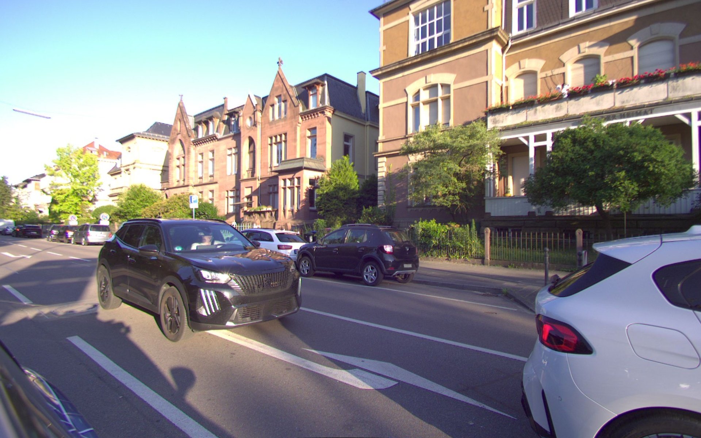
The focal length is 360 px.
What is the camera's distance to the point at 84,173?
59.2 metres

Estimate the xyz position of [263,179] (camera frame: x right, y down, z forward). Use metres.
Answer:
(-7.11, -3.21, 31.71)

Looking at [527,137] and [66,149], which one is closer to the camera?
[527,137]

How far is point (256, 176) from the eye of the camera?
3199cm

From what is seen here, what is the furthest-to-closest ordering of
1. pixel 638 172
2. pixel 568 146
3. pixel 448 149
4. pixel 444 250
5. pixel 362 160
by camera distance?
pixel 362 160 → pixel 448 149 → pixel 444 250 → pixel 568 146 → pixel 638 172

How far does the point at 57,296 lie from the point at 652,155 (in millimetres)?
14888

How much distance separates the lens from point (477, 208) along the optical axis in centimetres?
1833

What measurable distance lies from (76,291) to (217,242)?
4141mm

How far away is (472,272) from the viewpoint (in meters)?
12.0

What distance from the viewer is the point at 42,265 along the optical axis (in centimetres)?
1309

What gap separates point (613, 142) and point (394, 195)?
11867 mm

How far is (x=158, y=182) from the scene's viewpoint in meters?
53.0

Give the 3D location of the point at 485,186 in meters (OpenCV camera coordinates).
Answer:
(6.95, -1.50, 18.04)

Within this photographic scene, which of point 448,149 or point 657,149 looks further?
point 448,149

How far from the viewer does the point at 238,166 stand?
3489cm

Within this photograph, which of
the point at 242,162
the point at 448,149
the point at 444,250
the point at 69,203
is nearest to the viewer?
the point at 444,250

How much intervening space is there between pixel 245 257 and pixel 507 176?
13.9 metres

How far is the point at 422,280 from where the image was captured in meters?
10.6

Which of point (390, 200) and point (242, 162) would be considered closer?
point (390, 200)

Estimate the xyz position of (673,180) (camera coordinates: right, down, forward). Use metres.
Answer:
(8.85, -0.98, 9.82)

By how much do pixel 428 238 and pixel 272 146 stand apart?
19929 mm

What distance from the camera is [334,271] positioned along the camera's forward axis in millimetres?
10340

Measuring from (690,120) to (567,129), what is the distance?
167 inches
